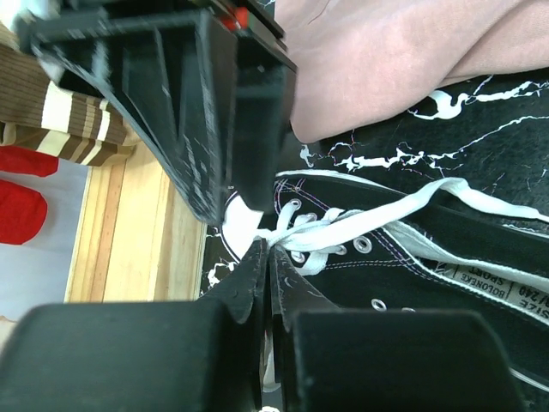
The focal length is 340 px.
Question: The pink cloth located at x=371, y=57, left or right of the fingertips, and how much? Give it in centimetres. Tell me briefly.
Answer: 6.4 cm to the right, more or less.

Question: How far in the gripper's pointing direction does the pink cloth located at x=371, y=57 lie beyond the fingertips? Give it in centimetres. Tell me briefly.
Answer: Roughly 13.7 cm ahead of the tips.

Question: I'm aiming for the sneaker located at x=407, y=253: left or right from here? Tell me briefly.
Answer: Going by the photo, right.

